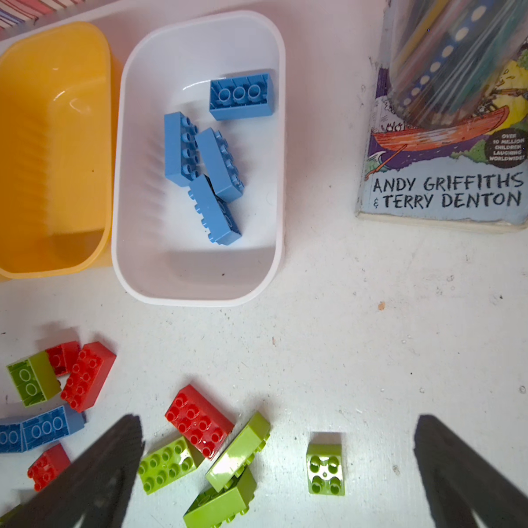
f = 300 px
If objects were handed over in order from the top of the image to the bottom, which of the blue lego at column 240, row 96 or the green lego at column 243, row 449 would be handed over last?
the green lego
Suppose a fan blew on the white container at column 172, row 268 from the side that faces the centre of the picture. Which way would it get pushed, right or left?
left
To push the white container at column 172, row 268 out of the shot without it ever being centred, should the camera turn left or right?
right
